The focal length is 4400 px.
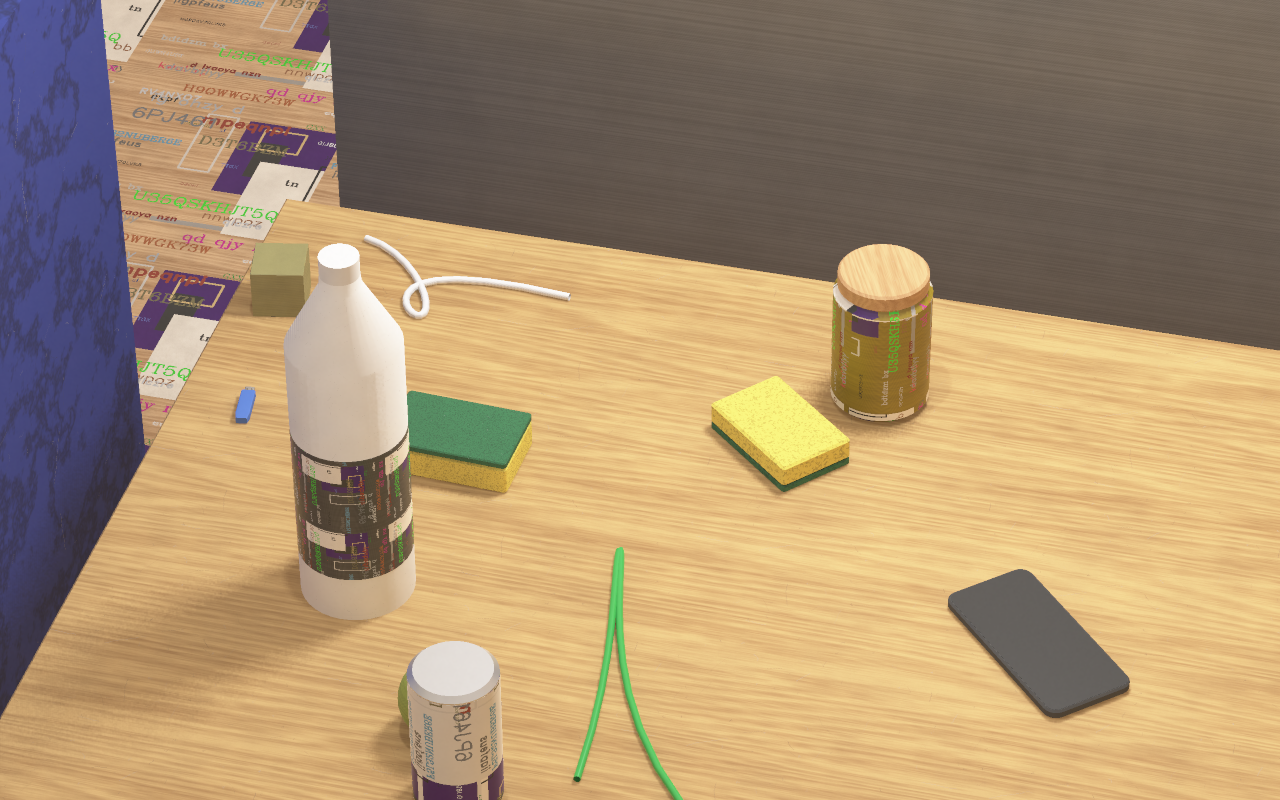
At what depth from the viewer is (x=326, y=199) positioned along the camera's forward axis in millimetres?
4857

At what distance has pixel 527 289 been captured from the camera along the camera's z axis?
3642 mm

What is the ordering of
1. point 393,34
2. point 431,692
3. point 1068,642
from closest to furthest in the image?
point 431,692 < point 1068,642 < point 393,34

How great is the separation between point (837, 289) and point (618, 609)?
330mm

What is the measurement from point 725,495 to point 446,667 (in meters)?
0.409

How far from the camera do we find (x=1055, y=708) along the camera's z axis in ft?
10.611

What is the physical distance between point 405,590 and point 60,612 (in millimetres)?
262

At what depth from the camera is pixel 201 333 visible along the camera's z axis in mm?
4670

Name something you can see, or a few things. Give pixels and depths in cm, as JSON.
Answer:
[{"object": "phone", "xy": [1038, 643], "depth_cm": 329.0}, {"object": "can", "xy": [455, 723], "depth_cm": 309.2}]

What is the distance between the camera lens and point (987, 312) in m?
3.621

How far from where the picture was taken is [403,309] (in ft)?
11.906

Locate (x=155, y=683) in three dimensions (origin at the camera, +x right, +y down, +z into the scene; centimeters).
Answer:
(-36.1, 21.1, 327.4)

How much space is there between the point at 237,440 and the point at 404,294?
22.2cm

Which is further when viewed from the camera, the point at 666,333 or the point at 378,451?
the point at 666,333

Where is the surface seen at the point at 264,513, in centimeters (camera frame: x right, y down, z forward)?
(-29.2, 8.8, 342.6)

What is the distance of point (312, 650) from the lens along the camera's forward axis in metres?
3.301

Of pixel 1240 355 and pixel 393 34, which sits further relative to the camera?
pixel 393 34

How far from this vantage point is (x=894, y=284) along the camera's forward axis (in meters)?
3.442
